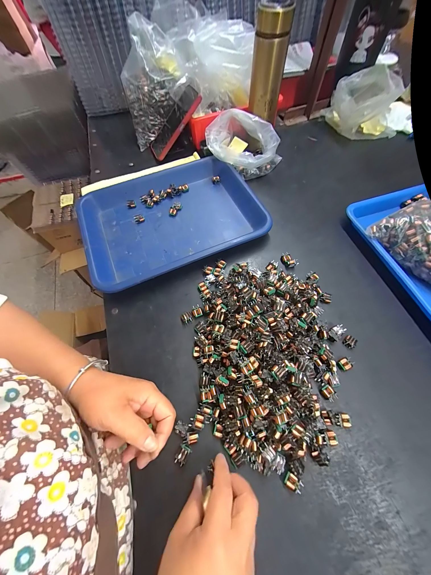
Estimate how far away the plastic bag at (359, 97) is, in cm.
52.4
